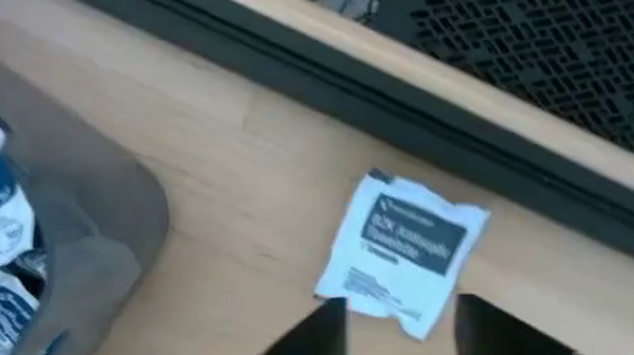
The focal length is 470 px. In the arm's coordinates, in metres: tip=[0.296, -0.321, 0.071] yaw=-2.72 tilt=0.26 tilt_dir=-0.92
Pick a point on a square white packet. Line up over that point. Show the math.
Square white packet: pixel (407, 233)
Where the gripper would land: (394, 263)
Offset right in the image ≈ 0.004 m
Offset up in the image ≈ 0.012 m
Image right, in the arm's axes = (cos(yaw), sin(yaw)) = (cos(-2.72), sin(-2.72)) = (-0.912, -0.409)
Image up, in the arm's axes = (-sin(yaw), cos(yaw)) = (0.409, -0.912)
Move = offset right * image right + offset up * image up = 0.004 * (-0.912, -0.409) + 0.012 * (0.409, -0.912) = (0.001, -0.013) m
Target = tip + move = (0.296, -0.321) + (0.001, -0.013) = (0.297, -0.334) m
Distance to move = sqrt(0.001^2 + (-0.013)^2) = 0.013 m
Lined up already (within 0.02 m)? 0.013 < 0.02, so yes
